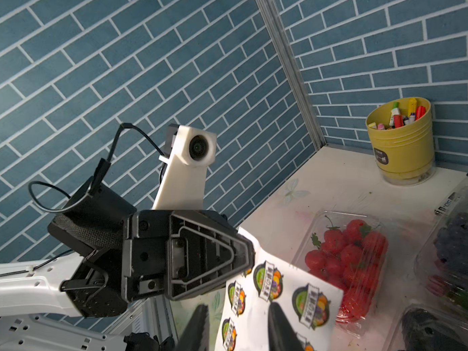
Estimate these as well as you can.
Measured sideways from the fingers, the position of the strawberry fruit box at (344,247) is two hundred sixteen millimetres right.
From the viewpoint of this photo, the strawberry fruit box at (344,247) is four hundred forty-three millimetres away.
